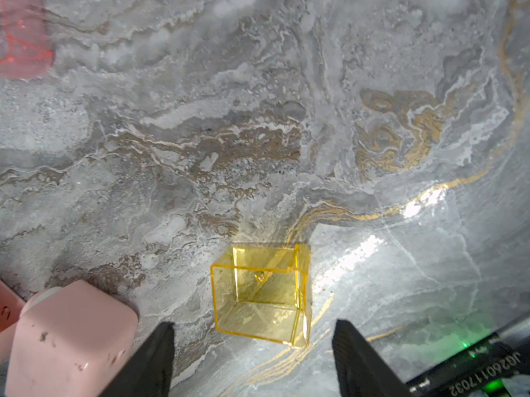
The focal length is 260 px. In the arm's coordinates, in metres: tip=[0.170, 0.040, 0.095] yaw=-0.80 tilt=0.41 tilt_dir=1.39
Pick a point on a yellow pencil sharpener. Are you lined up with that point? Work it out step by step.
Yellow pencil sharpener: at (258, 277)
Spot straight below the gripper: (289, 248)
Offset right in the image ≈ -0.022 m
Offset up in the image ≈ -0.022 m
Image right, in the arm's axes = (cos(yaw), sin(yaw)) = (cos(-0.80), sin(-0.80)) = (0.697, -0.717)
Image up, in the arm's axes = (-sin(yaw), cos(yaw)) = (0.717, 0.697)
Move = offset right · image right + offset up · image up = -0.022 · (0.697, -0.717) + (-0.022) · (0.717, 0.697) = (-0.031, 0.000) m
Target = tip + move = (0.170, 0.040) + (-0.031, 0.000) = (0.139, 0.040) m
Distance to move = √((-0.031)² + 0.000²) = 0.031 m
Lined up (within 0.02 m)? 0.031 ≥ 0.02, so no
